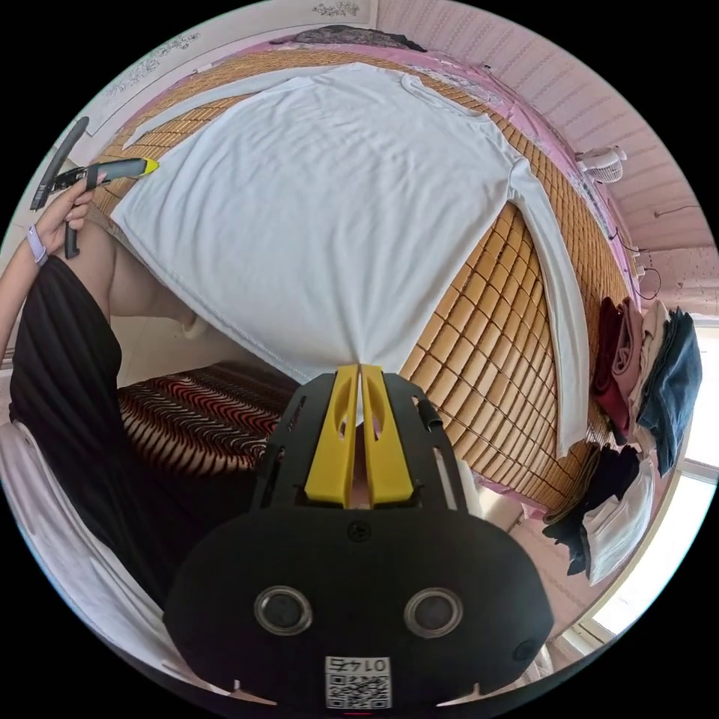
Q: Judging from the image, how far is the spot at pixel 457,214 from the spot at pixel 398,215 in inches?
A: 3.3 inches
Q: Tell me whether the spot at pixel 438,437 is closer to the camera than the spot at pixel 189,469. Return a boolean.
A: true
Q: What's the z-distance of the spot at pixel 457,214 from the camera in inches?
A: 8.3 inches
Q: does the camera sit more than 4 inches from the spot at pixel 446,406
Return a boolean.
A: true
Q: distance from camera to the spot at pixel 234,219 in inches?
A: 7.0 inches
